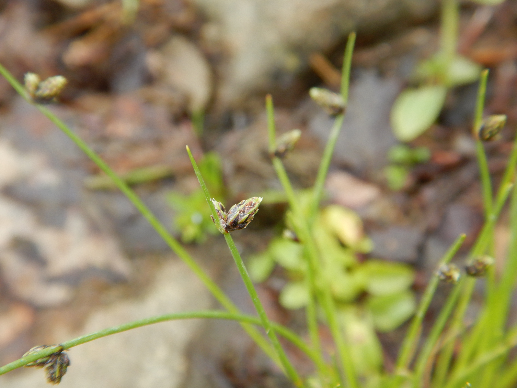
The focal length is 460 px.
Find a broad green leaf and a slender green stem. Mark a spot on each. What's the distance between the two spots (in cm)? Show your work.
Broad green leaf: pixel (361, 339), depth ≈ 6.4 cm
Slender green stem: pixel (299, 214), depth ≈ 5.1 cm
Difference across the image ≈ 2.1 cm
Depth difference = 6.4 - 5.1 = 1.3 cm
Straight-line distance = √(difference across the image² + depth difference²) = √(2.1² + 1.3²) = 2.5 cm
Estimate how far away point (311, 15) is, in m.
0.08
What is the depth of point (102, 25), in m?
0.09
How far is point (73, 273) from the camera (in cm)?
7.3
